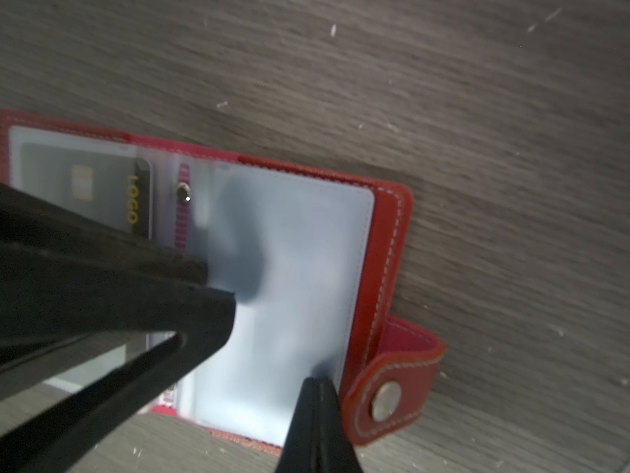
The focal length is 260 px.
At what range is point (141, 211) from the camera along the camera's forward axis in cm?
8.8

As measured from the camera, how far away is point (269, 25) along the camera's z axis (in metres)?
0.086

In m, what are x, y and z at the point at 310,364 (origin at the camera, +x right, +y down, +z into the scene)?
(-0.001, 0.039, 0.087)

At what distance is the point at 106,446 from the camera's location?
132mm

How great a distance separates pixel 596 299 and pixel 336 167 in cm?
8.8

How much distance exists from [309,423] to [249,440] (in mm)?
47

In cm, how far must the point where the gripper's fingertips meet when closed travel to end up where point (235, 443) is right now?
5.4

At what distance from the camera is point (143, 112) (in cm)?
10.0

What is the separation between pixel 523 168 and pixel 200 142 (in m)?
0.105

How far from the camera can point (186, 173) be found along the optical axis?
84 millimetres

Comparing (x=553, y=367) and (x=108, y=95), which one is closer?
(x=553, y=367)

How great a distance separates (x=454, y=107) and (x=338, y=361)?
81 millimetres

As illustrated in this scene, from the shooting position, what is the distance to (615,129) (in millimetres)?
68

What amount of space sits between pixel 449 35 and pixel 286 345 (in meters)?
0.101

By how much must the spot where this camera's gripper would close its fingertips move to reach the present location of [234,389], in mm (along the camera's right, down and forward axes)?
(-34, 0, 2)

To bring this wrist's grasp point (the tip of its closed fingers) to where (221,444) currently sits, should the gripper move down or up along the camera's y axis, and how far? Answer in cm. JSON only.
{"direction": "down", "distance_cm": 3.2}

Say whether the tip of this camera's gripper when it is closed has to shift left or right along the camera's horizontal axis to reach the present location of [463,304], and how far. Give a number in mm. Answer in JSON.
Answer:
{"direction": "right", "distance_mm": 43}

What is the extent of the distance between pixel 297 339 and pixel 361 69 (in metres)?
0.082

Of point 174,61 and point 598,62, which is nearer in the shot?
point 598,62

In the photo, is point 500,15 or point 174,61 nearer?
point 500,15

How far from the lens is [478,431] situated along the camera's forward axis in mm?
89

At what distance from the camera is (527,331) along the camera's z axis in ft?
0.266

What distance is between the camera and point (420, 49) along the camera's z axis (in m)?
0.077

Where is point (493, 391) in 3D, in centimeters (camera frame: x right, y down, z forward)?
(6.1, 4.9, 8.6)

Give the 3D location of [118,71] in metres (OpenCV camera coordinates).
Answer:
(-0.071, -0.056, 0.100)
